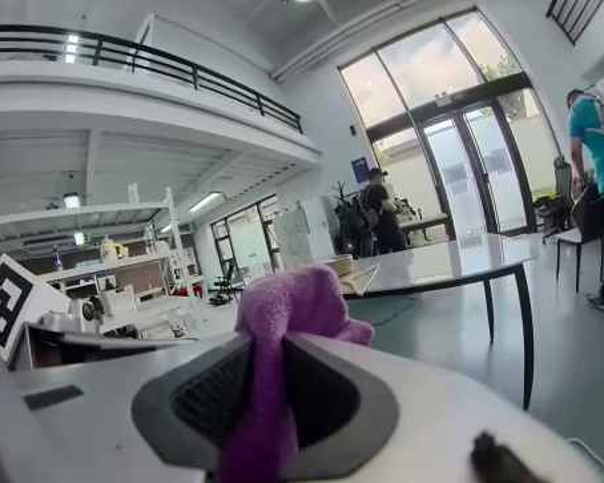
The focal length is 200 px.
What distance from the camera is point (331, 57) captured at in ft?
11.757

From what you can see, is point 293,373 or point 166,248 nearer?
point 293,373

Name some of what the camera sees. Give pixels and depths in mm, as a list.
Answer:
- cloth (297, 301): 118 mm

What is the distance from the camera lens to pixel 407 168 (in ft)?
11.950

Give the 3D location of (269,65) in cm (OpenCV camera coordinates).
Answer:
(-59.7, -393.8, 356.8)

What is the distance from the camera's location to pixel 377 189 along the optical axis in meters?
2.482

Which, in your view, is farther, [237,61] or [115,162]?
[237,61]

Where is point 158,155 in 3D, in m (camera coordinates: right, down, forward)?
(-2.002, -1.243, 2.266)

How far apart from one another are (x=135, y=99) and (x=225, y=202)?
4.301 meters

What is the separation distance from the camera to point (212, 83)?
88.18 inches

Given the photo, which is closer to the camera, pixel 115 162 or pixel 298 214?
pixel 115 162

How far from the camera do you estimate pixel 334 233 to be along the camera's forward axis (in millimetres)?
3933

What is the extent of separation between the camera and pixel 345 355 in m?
0.079

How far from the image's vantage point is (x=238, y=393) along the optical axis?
0.272 ft

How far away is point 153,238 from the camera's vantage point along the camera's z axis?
1.368m

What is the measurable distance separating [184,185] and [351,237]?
11.117 feet

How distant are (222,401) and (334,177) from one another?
169.36 inches

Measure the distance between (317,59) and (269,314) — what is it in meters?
5.303
